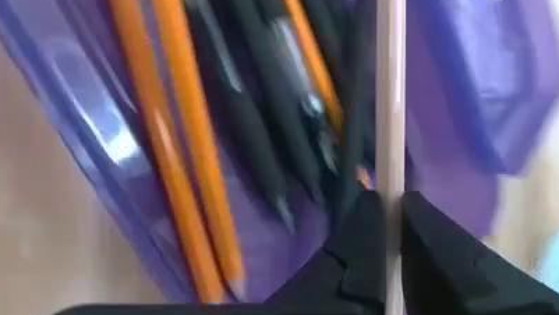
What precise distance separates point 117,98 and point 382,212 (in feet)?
0.29

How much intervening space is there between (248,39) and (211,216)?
0.195 feet

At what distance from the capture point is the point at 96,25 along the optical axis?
13.8cm

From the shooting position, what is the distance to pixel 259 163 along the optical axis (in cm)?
15.8

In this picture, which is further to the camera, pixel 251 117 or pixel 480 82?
pixel 480 82

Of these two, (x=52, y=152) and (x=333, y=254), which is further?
(x=52, y=152)

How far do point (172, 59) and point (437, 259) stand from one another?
0.09 meters

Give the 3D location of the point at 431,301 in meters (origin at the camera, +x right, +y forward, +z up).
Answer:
(0.023, 0.068, -0.022)

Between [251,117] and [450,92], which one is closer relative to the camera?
[251,117]

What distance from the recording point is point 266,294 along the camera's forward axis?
168mm

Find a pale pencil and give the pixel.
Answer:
(389, 45)

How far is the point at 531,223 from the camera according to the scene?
28.5 cm

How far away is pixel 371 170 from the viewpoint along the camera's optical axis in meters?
0.18

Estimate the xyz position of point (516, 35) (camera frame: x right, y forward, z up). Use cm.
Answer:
(15.4, 27.3, 7.9)

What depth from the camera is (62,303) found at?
0.450ft

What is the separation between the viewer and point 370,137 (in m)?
0.18

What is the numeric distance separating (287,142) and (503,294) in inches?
4.32

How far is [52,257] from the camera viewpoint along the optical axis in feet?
0.44
